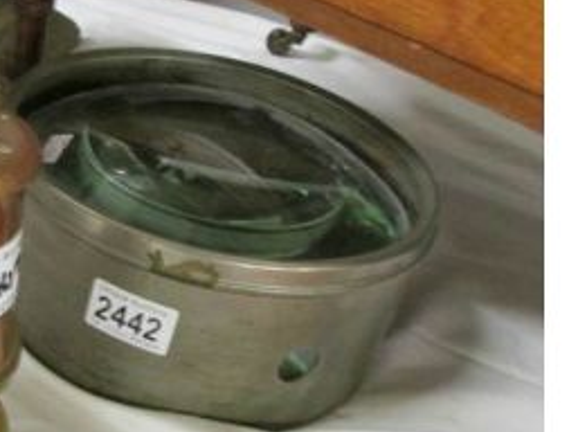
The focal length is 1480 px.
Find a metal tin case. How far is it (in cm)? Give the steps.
Location: (199, 289)
Opposite edges: (28, 239), (401, 298)
Size in the image = sqrt((401 - 28)^2 + (298 - 239)^2) = 378 px
Physical size: about 19.2 cm
Distance = focal length * physical size / size in the image = 1480 * 19.2 / 378 = 75.2 cm
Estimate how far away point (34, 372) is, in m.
0.791
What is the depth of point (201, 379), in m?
0.755
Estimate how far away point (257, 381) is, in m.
0.753
